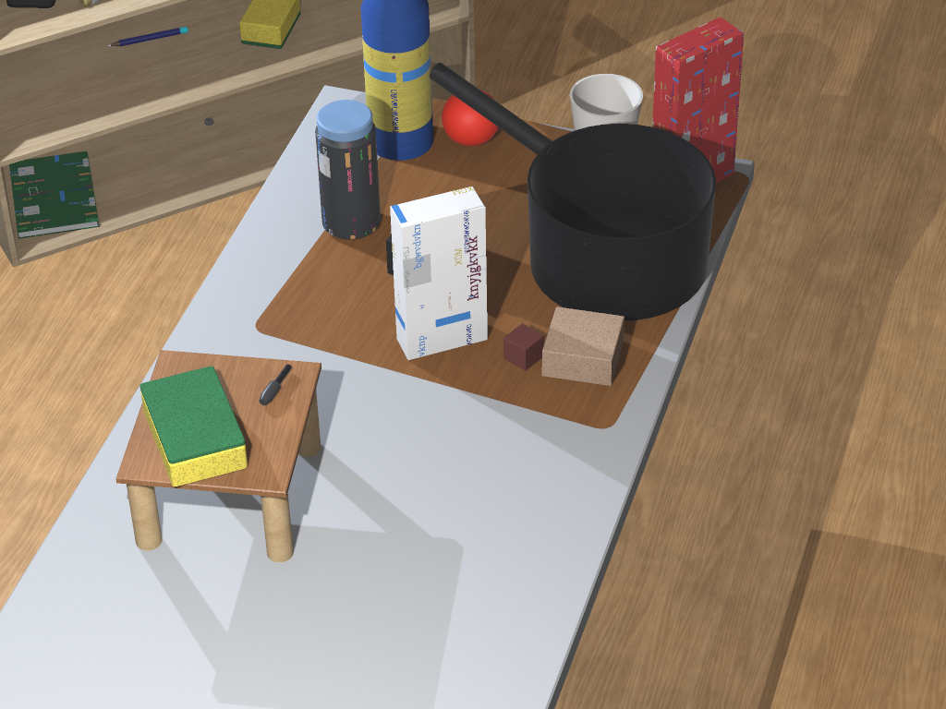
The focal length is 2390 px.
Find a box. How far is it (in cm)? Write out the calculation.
Pixel: (583, 346)
Edge pixels: (545, 340), (619, 351)
Size in the image = √((619 − 545)² + (351 − 340)²) = 75 px
Real size ≈ 7.7 cm
Depth = focal length × real size ÷ size in the image = 2390 × 7.7 ÷ 75 = 245.4 cm
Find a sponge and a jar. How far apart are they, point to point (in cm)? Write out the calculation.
Sponge: pixel (193, 426), depth ≈ 224.1 cm
Jar: pixel (347, 169), depth ≈ 258.6 cm
Difference across the image ≈ 29.5 cm
Depth difference = 258.6 − 224.1 = 34.5 cm
Total distance = √(difference across the image² + depth difference²) = √(29.5² + 34.5²) = 45.4 cm
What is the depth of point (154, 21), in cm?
373.6
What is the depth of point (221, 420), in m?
2.245
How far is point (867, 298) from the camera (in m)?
3.518
